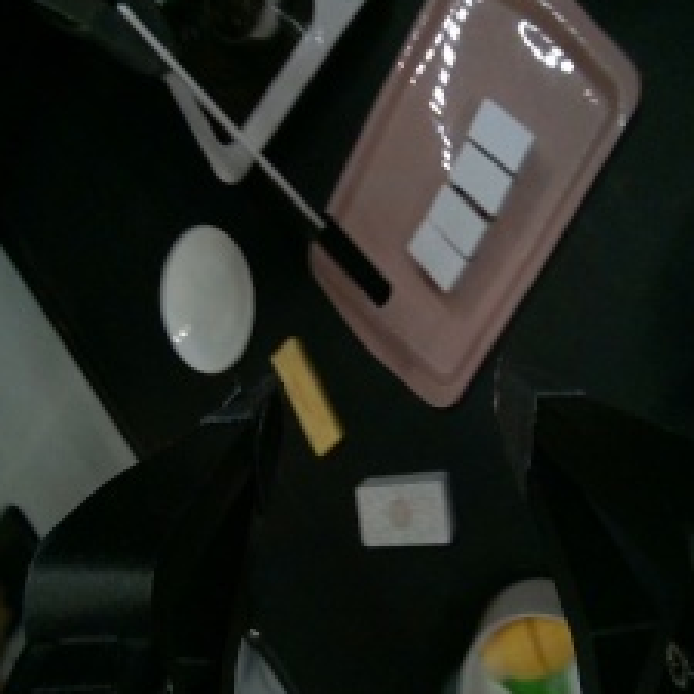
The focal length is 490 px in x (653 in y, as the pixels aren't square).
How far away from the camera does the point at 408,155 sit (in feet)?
1.310

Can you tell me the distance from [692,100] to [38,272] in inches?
26.62

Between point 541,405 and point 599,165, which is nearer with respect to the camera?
point 541,405

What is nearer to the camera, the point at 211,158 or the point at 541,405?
the point at 541,405

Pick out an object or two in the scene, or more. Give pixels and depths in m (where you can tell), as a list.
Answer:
- tray (479, 177): 0.359 m
- cleaver (235, 128)

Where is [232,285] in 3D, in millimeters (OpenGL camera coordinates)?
(-113, 46, -484)

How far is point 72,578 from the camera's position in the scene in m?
0.072

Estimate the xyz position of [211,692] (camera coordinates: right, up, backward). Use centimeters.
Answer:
(-2.8, -5.4, -10.1)

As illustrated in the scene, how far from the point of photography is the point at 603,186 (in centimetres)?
34.8

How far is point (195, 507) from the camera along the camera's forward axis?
87 millimetres

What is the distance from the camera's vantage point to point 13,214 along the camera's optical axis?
60.8 cm

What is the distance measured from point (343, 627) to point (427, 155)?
34.4cm

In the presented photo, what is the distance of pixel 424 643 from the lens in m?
0.446

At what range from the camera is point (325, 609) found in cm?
48.7

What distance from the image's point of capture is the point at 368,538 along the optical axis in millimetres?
448

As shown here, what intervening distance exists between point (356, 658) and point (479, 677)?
0.413 feet

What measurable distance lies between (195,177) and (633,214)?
0.394 m

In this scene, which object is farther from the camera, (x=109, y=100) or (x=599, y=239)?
(x=109, y=100)
